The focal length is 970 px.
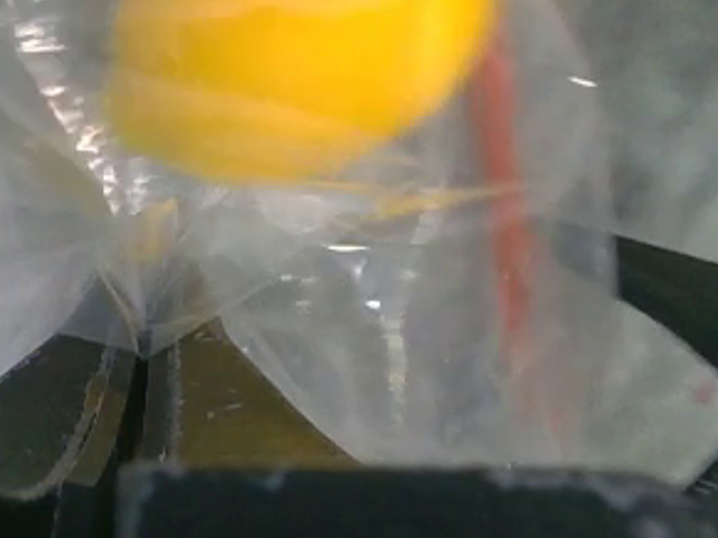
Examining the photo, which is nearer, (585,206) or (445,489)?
(445,489)

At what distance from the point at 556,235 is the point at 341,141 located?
0.403 ft

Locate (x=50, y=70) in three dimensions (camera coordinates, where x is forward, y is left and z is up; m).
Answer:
(0.222, 0.074, 0.048)

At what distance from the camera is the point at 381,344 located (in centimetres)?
31.0

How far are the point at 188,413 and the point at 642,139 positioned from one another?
0.255 m

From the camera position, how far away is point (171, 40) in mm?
199

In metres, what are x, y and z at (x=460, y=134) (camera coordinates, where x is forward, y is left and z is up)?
(0.296, -0.030, 0.041)

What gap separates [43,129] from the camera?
0.755ft

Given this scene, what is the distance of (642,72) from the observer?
304 millimetres

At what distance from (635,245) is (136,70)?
139 millimetres

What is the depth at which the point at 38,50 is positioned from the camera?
219mm

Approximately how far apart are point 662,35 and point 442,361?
0.120m

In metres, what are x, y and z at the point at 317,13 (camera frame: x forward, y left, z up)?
(0.194, 0.008, 0.052)

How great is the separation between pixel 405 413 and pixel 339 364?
0.029 metres

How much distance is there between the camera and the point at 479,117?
11.62 inches

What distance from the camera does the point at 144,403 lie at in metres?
0.093

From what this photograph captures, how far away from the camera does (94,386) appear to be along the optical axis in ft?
0.299

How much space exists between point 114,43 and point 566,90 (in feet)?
0.470

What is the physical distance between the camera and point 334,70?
200 mm

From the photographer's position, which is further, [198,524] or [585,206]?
[585,206]
